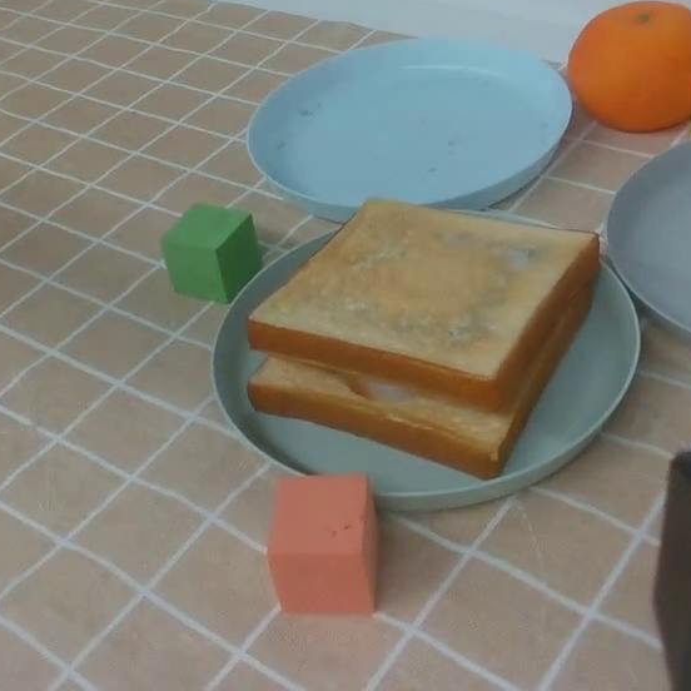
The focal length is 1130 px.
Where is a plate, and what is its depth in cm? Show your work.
Location: (421, 123)
Edges: (246, 141), (569, 114)
Span in pixels = sqrt((569 - 246)^2 + (141 - 114)^2) = 324 px
Physical span ≈ 18.6 cm
Distance from the camera = focal length * physical span / span in pixels = 1130 * 18.6 / 324 = 64.9 cm
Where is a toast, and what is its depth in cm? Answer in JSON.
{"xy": [421, 307], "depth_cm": 47.3}
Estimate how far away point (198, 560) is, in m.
0.446
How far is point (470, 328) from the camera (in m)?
0.453
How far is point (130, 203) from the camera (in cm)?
66.5
